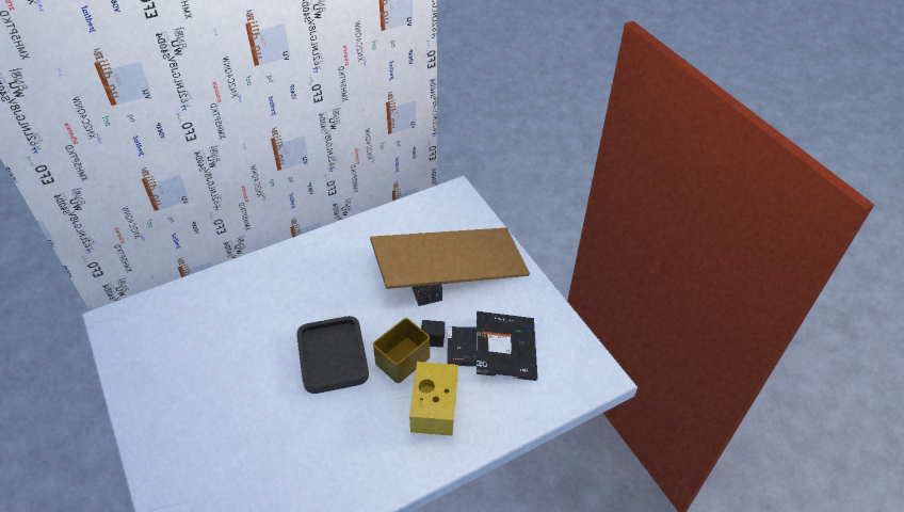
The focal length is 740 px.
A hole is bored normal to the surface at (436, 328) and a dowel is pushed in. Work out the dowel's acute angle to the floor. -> approx. 90°
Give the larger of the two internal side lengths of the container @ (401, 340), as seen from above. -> approx. 0.067m
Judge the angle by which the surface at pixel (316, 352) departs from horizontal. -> approx. 0°
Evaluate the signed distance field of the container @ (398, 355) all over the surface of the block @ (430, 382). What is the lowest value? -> approx. 0.013m
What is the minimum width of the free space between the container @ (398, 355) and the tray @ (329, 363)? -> approx. 0.013m
